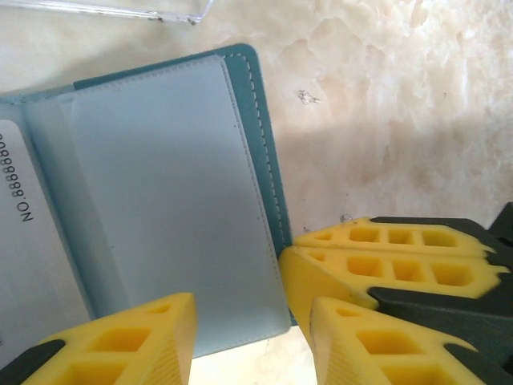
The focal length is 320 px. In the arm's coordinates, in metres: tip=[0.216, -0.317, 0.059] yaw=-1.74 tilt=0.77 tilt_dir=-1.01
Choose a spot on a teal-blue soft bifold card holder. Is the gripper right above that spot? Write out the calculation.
Teal-blue soft bifold card holder: pixel (154, 156)
Where the gripper would land: (228, 298)
Offset right in the image ≈ -0.024 m
Offset up in the image ≈ 0.047 m
Image right, in the arm's axes = (cos(yaw), sin(yaw)) = (cos(-1.74), sin(-1.74)) = (-0.168, -0.986)
Image up, in the arm's axes = (-sin(yaw), cos(yaw)) = (0.986, -0.168)
Move = offset right × image right + offset up × image up = -0.024 × (-0.168, -0.986) + 0.047 × (0.986, -0.168) = (0.050, 0.016) m
New position = tip + move = (0.216, -0.317) + (0.050, 0.016) = (0.266, -0.301) m
Distance to move = √(0.050² + 0.016²) = 0.052 m
Lined up (within 0.02 m)? 0.052 ≥ 0.02, so no
